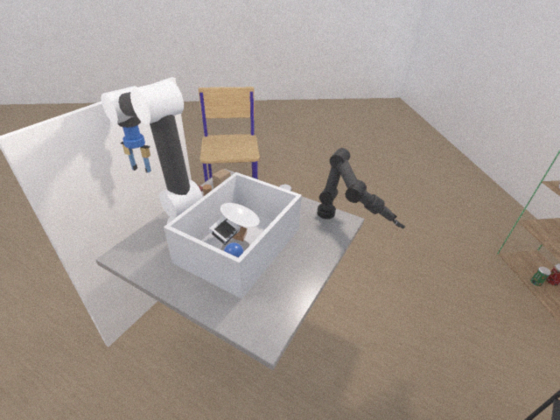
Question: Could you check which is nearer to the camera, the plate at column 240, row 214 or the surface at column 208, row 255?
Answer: surface at column 208, row 255

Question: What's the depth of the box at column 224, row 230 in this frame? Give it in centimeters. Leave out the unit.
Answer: 116

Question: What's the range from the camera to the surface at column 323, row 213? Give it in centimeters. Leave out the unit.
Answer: 140

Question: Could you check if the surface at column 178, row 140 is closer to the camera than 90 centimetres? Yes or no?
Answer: No.

